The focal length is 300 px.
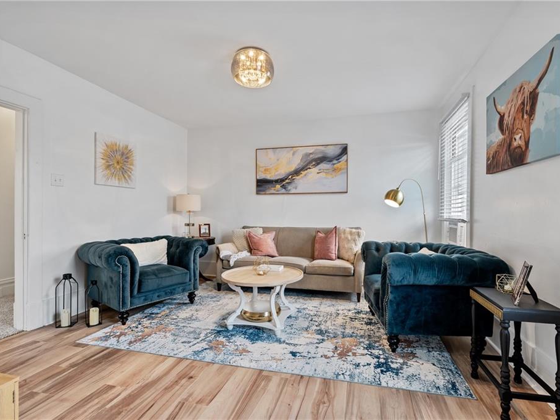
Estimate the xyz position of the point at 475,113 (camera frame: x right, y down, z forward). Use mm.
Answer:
(1892, -933, 2773)

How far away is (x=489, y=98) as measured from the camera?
243cm

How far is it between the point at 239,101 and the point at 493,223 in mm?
3209

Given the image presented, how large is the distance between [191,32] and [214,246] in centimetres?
345

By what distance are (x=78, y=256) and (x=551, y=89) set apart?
4.27 m

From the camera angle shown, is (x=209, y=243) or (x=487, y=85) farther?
(x=209, y=243)

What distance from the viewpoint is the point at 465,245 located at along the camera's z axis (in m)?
3.00

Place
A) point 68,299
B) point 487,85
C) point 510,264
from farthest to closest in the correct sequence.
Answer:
point 68,299 > point 487,85 > point 510,264

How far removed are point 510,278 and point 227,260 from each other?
320 cm

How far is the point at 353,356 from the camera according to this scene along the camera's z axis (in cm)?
225

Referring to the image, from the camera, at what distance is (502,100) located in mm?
2183

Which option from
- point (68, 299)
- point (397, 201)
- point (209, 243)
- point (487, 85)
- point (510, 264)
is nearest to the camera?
point (510, 264)

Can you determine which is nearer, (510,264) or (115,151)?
(510,264)

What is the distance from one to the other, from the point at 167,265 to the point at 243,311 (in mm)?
1155

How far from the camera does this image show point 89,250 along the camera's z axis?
3108 millimetres

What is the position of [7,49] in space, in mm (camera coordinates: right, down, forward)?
(-2375, -1400, 2687)

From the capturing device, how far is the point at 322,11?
6.99 ft

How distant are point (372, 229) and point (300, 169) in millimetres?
1470

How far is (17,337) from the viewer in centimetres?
271

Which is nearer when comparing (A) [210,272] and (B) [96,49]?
(B) [96,49]

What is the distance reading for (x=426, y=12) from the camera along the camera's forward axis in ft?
6.91

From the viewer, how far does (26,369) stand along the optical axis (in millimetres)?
2164

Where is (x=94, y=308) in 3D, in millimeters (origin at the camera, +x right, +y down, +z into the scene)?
(-1810, 964, 2963)
